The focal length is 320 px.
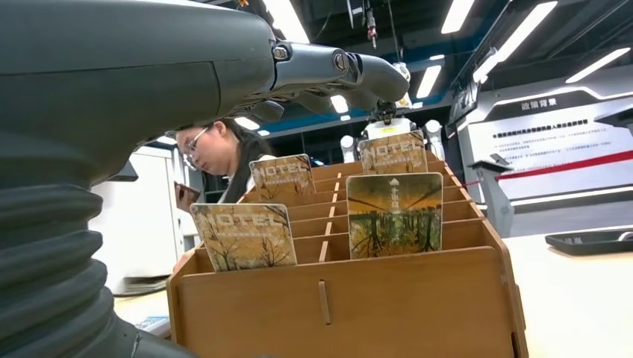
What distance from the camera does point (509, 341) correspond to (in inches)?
6.24
